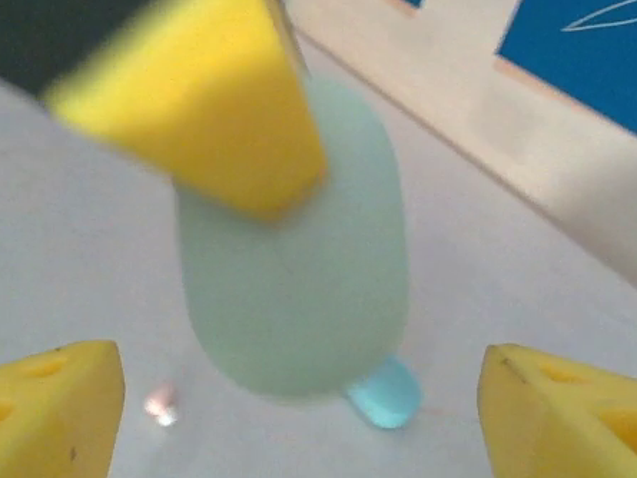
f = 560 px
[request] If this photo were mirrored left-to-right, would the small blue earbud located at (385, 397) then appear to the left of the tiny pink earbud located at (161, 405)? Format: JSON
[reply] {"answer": "yes"}
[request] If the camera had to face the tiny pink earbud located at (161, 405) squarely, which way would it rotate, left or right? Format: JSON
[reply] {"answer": "left"}
